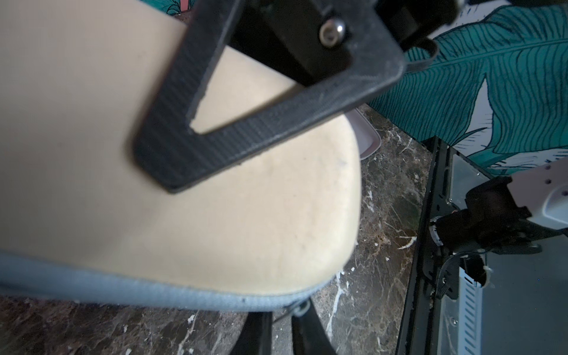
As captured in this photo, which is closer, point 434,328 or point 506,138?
point 434,328

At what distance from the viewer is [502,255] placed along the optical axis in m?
0.42

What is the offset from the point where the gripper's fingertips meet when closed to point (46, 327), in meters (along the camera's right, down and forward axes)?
(-0.226, 0.092, 0.098)

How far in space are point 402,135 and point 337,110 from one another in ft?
1.86

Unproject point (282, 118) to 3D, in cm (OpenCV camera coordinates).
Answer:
(0.1, -1.6, 6.2)

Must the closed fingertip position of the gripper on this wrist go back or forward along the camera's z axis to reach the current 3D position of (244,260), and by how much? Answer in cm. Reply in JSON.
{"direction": "back", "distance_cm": 3.8}

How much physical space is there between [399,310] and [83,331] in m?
0.40

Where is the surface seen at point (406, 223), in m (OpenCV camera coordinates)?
(0.251, 0.094, 0.391)

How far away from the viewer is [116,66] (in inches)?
2.29

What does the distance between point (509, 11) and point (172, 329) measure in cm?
74.3

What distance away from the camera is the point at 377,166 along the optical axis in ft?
1.46

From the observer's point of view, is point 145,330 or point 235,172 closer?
point 235,172

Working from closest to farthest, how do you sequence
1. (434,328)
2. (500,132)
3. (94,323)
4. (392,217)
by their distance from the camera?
1. (94,323)
2. (434,328)
3. (392,217)
4. (500,132)

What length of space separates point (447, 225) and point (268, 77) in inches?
17.20

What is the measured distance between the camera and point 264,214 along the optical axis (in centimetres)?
6.2

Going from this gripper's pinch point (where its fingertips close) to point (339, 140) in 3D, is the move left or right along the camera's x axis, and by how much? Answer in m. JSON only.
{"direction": "right", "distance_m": 0.023}

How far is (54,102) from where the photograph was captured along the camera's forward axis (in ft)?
0.17

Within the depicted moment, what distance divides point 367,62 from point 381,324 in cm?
34.6

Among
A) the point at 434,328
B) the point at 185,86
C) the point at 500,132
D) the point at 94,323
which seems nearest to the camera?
the point at 185,86

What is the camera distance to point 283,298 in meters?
0.06

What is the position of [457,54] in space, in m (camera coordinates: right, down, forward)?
(0.412, -0.254, 0.457)

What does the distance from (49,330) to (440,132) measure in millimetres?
816

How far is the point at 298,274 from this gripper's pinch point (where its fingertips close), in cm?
3.9

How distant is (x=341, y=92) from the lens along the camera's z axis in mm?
65

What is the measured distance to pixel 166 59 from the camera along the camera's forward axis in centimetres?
6.4

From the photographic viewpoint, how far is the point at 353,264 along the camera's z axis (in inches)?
12.49
